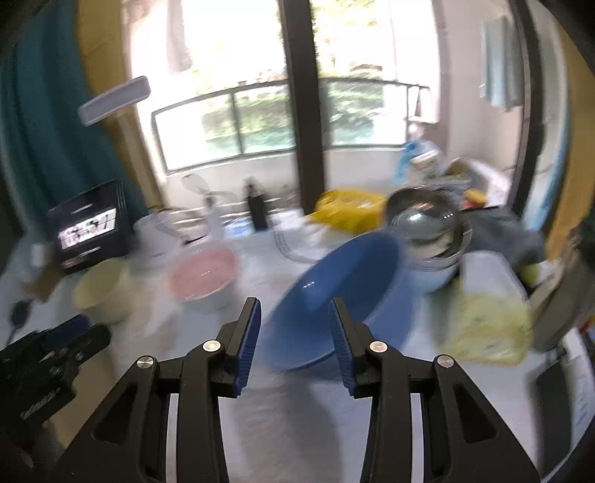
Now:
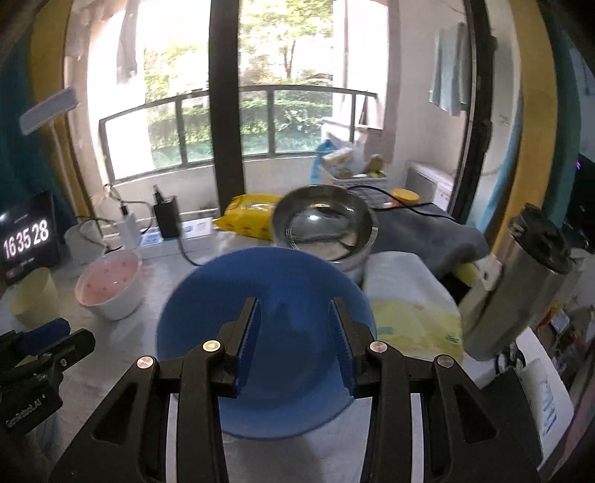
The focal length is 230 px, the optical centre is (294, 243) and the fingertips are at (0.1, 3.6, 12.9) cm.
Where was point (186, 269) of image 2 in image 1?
[280, 262]
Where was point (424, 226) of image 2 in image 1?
[497, 228]
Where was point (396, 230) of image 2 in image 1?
[476, 231]
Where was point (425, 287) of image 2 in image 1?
[506, 284]
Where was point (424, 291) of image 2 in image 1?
[506, 287]
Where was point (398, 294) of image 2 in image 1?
[487, 289]
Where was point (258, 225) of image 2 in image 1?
[354, 220]
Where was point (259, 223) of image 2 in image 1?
[354, 218]
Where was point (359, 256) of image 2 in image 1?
[456, 255]
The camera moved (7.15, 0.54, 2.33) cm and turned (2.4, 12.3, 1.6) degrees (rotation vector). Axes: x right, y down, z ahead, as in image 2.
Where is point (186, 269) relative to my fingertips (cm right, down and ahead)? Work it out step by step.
Same point in image 1: (280, 262)
Lens distortion: too large to triangulate
Estimated depth ≈ 33.4 cm
Right of the camera ≈ -17.2 cm
Down from the camera ≈ 4.3 cm
Offset = (right, down, depth) - fingertips = (-17.2, 4.3, 33.4) - (0.1, 3.6, 12.9) = (-17.3, 0.7, 20.5) cm
Is that point where the fingertips would close? no
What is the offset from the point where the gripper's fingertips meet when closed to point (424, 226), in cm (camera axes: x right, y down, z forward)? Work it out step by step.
Same point in image 1: (497, 228)
Lens distortion: too large to triangulate
Estimated depth ≈ 30.3 cm
Right of the camera ≈ 19.4 cm
Down from the camera ≈ -2.6 cm
Offset = (right, down, depth) - fingertips = (19.4, -2.6, 30.3) - (0.1, 3.6, 12.9) = (19.3, -6.2, 17.4) cm
Is that point where the fingertips would close? no
